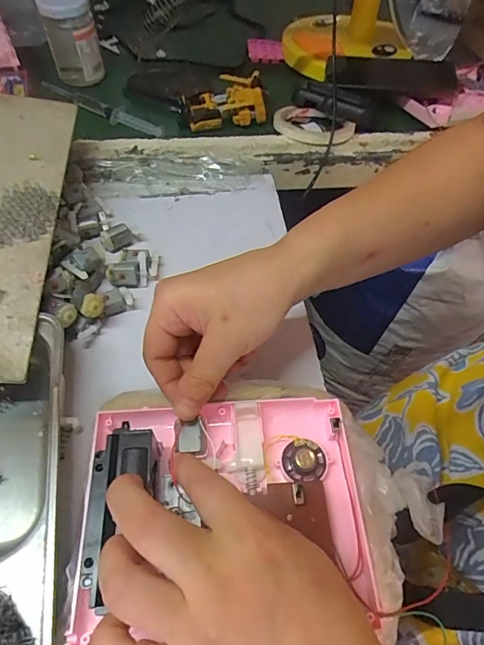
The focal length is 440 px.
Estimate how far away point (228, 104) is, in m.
0.535
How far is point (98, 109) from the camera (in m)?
0.540
